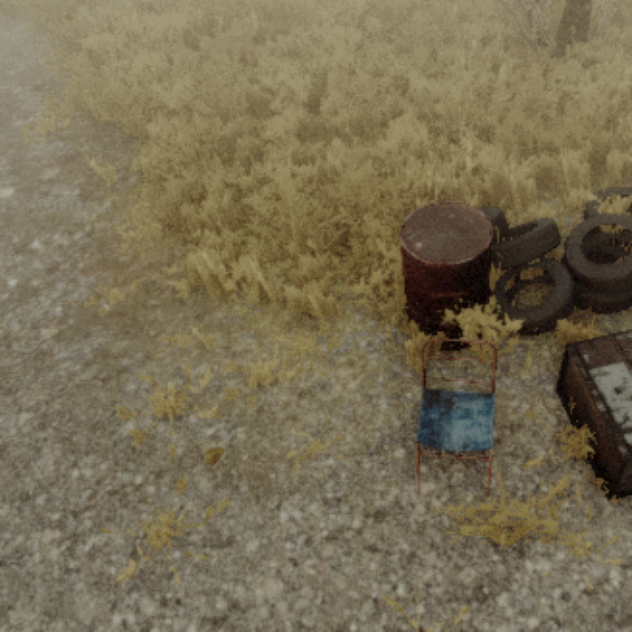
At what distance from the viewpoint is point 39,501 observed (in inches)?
162

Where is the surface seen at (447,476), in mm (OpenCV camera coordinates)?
(809, 956, 3678)

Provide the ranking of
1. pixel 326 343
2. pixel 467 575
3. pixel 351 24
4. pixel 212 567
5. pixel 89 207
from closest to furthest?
pixel 467 575 → pixel 212 567 → pixel 326 343 → pixel 89 207 → pixel 351 24

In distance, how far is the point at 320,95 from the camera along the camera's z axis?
6714 millimetres

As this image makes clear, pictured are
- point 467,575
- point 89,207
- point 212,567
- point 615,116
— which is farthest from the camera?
point 89,207

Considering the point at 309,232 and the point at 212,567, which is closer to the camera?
the point at 212,567

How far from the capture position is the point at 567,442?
143 inches

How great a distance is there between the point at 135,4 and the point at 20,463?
6759 millimetres

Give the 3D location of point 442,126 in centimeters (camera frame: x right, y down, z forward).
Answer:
(134, -199, 622)

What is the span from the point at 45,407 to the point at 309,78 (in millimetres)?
3892

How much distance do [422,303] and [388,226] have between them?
77cm

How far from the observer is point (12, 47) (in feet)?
29.8

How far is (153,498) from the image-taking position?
3975mm

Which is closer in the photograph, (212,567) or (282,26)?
(212,567)

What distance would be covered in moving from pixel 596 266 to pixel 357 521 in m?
2.28

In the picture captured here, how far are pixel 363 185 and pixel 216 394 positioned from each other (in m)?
1.92

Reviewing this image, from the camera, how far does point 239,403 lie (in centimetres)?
430

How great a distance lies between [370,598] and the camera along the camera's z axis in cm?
335

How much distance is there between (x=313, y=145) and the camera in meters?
6.42

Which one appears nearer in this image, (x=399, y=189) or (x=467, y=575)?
(x=467, y=575)

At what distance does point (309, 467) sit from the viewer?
3897 mm

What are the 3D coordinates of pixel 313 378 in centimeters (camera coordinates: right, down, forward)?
(1, 42, 432)

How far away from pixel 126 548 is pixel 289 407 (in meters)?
1.24
